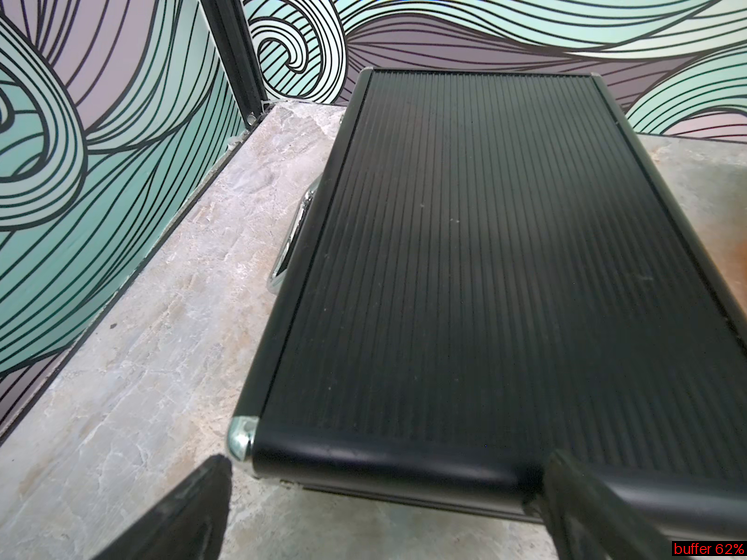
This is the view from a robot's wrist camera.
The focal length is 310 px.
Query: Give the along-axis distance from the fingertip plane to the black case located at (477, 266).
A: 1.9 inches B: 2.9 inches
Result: B
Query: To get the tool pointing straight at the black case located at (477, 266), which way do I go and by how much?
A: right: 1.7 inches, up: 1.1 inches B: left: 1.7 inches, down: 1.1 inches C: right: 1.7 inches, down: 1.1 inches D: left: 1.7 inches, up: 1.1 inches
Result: A
